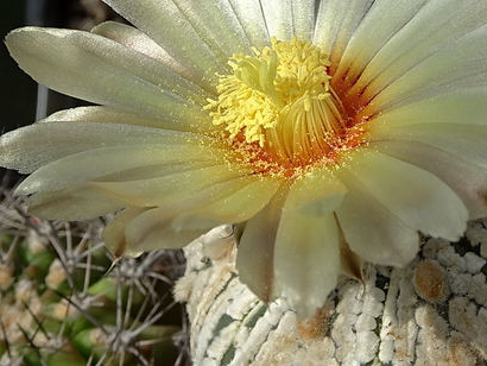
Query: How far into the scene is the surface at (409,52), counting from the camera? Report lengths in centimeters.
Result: 13.4 centimeters
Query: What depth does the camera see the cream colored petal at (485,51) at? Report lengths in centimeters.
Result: 12.3 centimeters
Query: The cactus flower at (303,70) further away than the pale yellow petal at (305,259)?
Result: yes
